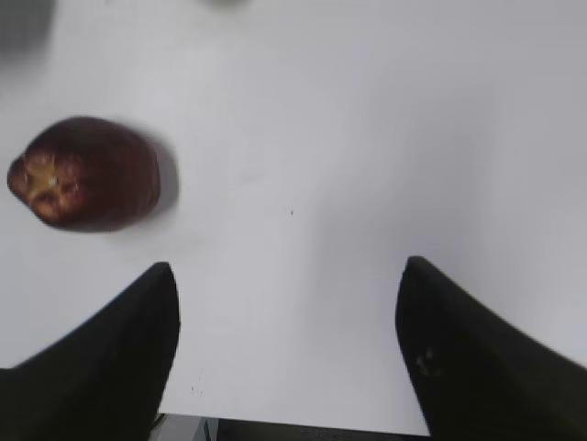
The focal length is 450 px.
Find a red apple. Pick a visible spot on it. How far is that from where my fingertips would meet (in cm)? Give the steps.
Where the fingertips would meet: pixel (291, 298), depth ≈ 12.1 cm
Red apple: pixel (84, 173), depth ≈ 24.4 cm
Forward = object depth − fingertip depth = 24.4 − 12.1 = 12.3 cm
Right of the fingertips ≈ -11.2 cm
Down from the fingertips ≈ -4.2 cm
Straight-line distance = √(forward² + right² + down²) = √(12.3² + (-11.2)² + (-4.2)²) = 17.2 cm
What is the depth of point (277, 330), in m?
0.326
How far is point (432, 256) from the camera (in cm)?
31.6
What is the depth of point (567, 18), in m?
0.291
